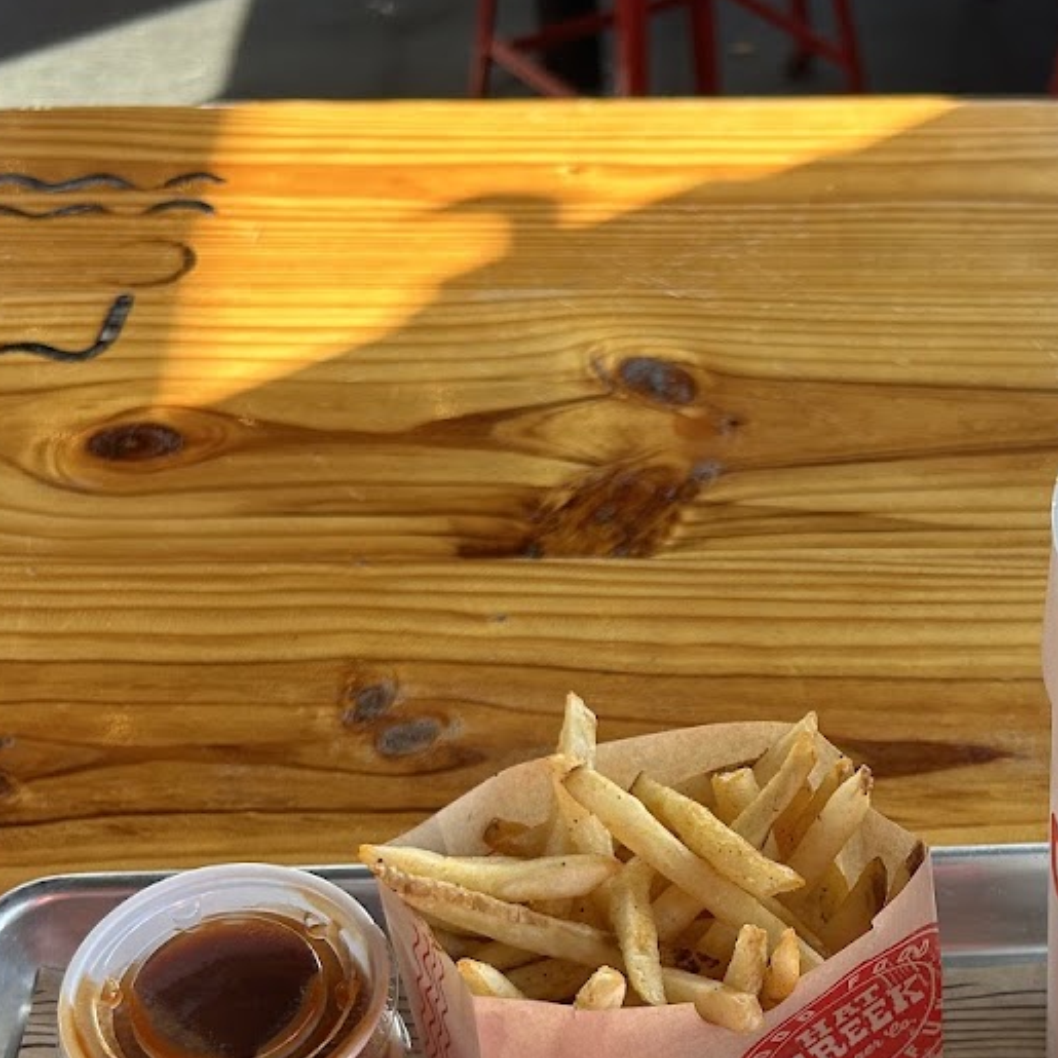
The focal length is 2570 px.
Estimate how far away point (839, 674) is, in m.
0.614
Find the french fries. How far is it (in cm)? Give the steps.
Location: (658, 884)
Edge pixels: (391, 892), (915, 859)
Span in pixels = sqrt((915 - 391)^2 + (892 - 859)^2) = 525 px
Physical span ≈ 9.7 cm
Depth = focal length * physical span / span in pixels = 2570 * 9.7 / 525 = 47.5 cm
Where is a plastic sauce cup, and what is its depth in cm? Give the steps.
Location: (227, 1009)
Edge pixels: (64, 1052), (391, 970)
Span in pixels = sqrt((391 - 64)^2 + (1052 - 970)^2) = 337 px
Physical span ≈ 6.4 cm
Depth = focal length * physical span / span in pixels = 2570 * 6.4 / 337 = 48.8 cm
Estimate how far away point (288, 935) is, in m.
0.499
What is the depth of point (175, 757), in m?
0.593
